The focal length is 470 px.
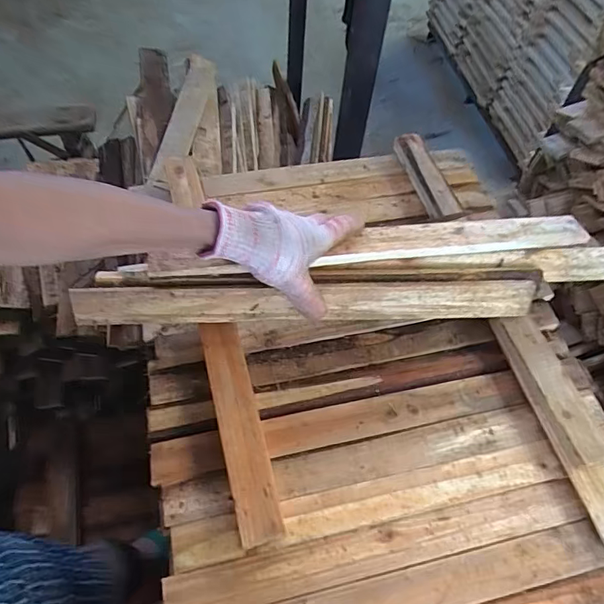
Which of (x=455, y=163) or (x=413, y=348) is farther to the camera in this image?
(x=455, y=163)

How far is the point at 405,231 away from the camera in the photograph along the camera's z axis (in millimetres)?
533

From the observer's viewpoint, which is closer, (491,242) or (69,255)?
(69,255)

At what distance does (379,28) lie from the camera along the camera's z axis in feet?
2.539

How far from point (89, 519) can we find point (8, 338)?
21.15 inches

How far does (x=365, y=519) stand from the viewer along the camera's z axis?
1.519 feet

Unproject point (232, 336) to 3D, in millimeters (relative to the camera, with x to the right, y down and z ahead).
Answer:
(-77, 38, 524)

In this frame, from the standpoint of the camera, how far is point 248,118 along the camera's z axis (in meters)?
1.315

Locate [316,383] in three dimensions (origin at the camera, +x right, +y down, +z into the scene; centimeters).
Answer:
(1.6, 9.2, 53.7)

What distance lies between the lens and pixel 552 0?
6.597 ft

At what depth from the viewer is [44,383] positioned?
1.427 metres

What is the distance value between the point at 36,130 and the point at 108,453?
1.781 meters

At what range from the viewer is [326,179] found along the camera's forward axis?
697 millimetres

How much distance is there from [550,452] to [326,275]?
305 millimetres

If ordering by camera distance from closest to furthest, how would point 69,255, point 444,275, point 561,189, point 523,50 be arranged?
1. point 69,255
2. point 444,275
3. point 561,189
4. point 523,50

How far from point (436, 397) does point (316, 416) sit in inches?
5.43

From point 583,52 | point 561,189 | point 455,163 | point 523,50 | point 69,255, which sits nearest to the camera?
point 69,255

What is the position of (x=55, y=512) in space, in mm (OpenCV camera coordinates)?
(-662, 566, 1269)

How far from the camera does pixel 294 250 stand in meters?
0.461

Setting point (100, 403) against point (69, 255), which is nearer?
point (69, 255)

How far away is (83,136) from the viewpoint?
240.7 cm

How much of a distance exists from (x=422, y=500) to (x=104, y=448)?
114.6cm

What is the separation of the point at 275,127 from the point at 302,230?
0.930 metres
